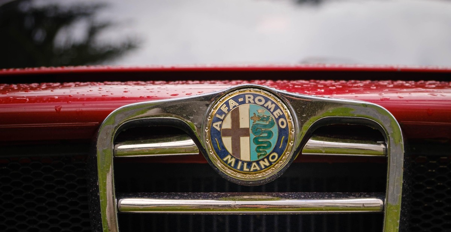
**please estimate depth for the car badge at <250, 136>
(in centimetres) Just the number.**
34.5

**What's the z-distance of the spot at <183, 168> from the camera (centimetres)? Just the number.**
39.3

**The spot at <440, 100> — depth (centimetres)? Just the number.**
37.1

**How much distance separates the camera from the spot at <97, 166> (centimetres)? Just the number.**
36.5

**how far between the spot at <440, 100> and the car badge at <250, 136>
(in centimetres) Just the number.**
13.7

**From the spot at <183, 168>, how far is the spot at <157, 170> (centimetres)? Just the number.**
2.0

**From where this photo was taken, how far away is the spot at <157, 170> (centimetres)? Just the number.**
39.6

